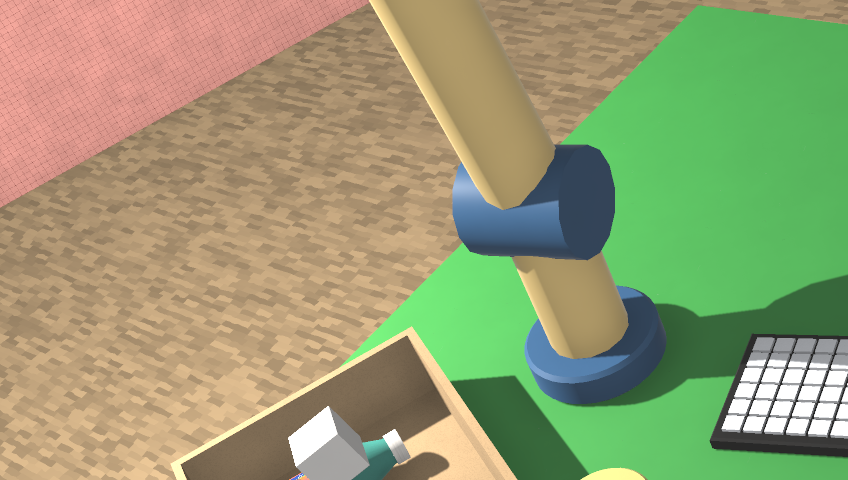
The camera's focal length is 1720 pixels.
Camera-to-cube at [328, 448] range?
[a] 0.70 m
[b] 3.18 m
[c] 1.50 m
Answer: [c]
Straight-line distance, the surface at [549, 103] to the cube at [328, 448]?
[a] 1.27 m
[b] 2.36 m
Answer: [b]
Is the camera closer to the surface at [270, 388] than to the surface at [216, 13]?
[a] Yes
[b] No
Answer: [a]
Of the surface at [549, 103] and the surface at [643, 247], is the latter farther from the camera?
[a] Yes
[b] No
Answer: [b]
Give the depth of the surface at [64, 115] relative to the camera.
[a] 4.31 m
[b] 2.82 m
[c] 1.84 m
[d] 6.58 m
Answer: [a]
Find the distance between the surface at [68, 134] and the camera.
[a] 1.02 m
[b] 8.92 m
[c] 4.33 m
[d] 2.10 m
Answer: [c]
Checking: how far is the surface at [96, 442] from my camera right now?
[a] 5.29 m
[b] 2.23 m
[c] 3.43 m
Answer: [c]
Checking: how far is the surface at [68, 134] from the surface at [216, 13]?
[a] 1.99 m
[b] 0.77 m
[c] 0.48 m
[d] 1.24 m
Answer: [c]
